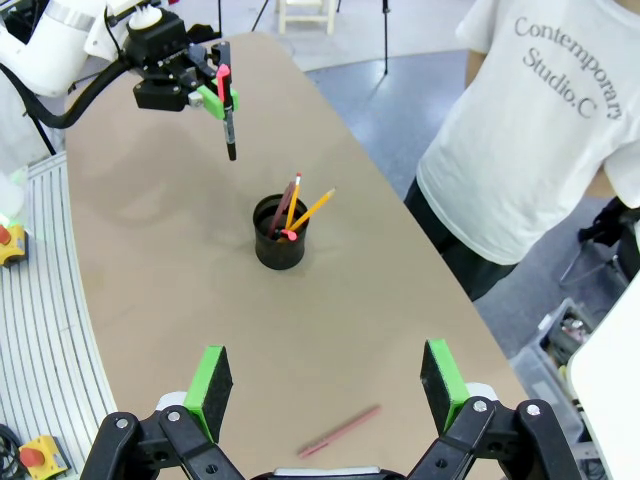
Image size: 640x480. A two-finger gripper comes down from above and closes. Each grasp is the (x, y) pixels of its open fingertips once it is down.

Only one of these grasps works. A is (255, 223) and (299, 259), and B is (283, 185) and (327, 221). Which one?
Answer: B

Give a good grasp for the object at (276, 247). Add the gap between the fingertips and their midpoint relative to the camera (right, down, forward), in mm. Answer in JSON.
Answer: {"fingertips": [[284, 186], [313, 223]], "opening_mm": 76, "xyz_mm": [-31, -63, 517]}

